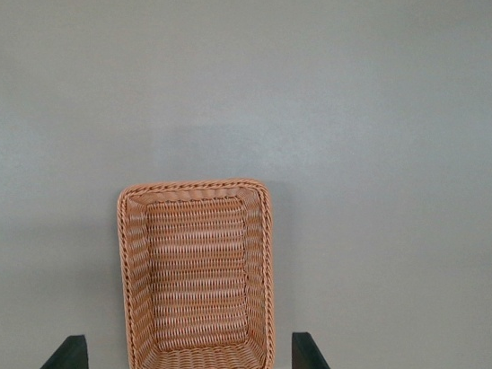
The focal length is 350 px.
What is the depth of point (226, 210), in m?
0.610
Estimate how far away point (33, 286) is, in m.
0.622
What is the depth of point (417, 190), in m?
0.616
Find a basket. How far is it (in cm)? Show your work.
Position in the image: (196, 238)
Opposite edges: (123, 286), (271, 277)
Apparent span = sqrt((271 - 123)^2 + (286 - 277)^2) = 148 px
Physical span ≈ 24.2 cm
Distance from the camera = focal length * physical span / apparent span = 350 * 24.2 / 148 = 57.2 cm
